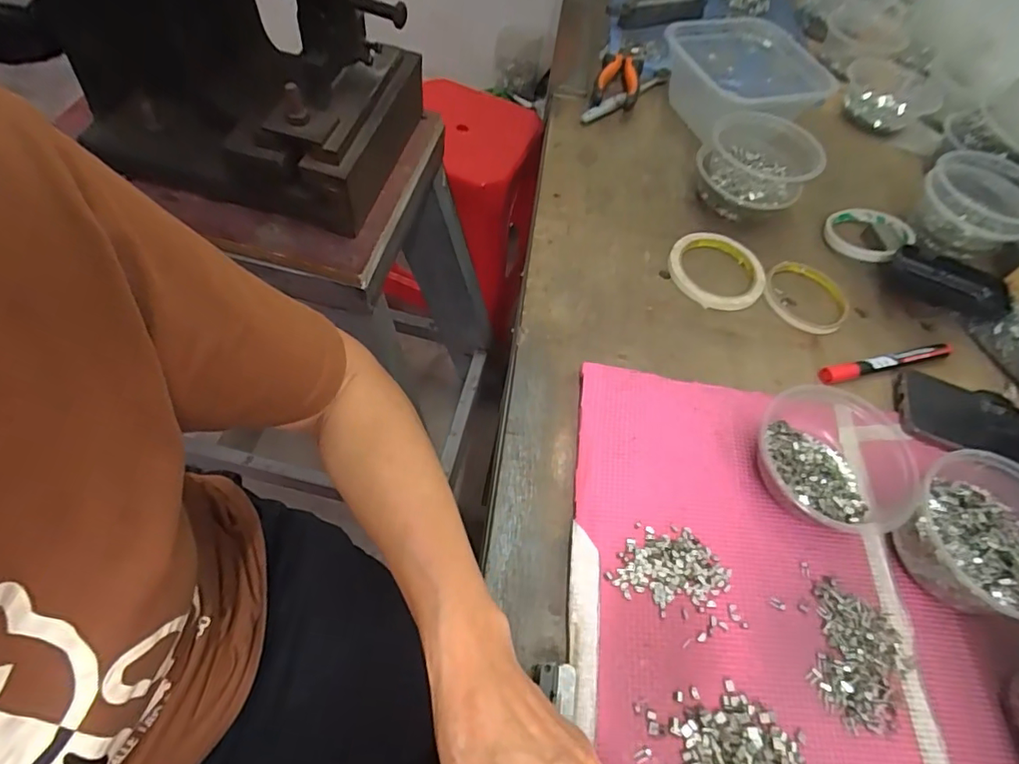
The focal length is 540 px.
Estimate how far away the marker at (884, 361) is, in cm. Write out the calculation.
Edge pixels: (817, 377), (952, 350)
Actual size parallel to the image plane: about 12.9 cm
Size in the image = sqrt((952 - 817)^2 + (377 - 350)^2) = 138 px
Distance = focal length * actual size / size in the image = 540 * 12.9 / 138 = 50.5 cm
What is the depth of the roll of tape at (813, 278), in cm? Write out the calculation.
Edge pixels: (765, 276), (847, 317)
Actual size parallel to the image plane: about 9.3 cm
Size in the image = sqrt((847 - 765)^2 + (317 - 276)^2) = 92 px
Distance = focal length * actual size / size in the image = 540 * 9.3 / 92 = 54.6 cm
